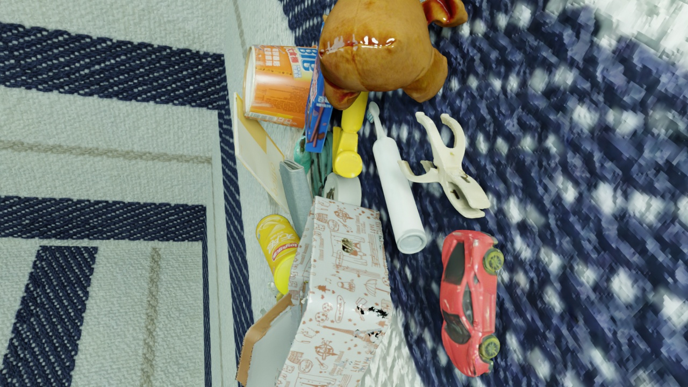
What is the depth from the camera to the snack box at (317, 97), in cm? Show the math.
Edges: (318, 54), (318, 152)
Real size across the line of sight: about 13.3 cm
Size in the image = 152 - 54 = 98 px
Focal length: about 490 px
Depth = focal length * real size / size in the image = 490 * 13.3 / 98 = 66.5 cm
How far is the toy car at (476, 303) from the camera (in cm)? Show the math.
Edges: (475, 231), (467, 376)
Real size across the line of sight: about 10.7 cm
Size in the image = sqrt((475 - 467)^2 + (376 - 231)^2) = 145 px
Depth = focal length * real size / size in the image = 490 * 10.7 / 145 = 36.2 cm
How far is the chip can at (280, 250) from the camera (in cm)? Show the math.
Edges: (260, 220), (288, 291)
Real size across the line of sight: about 12.9 cm
Size in the image = sqrt((288 - 260)^2 + (291 - 220)^2) = 76 px
Depth = focal length * real size / size in the image = 490 * 12.9 / 76 = 83.2 cm
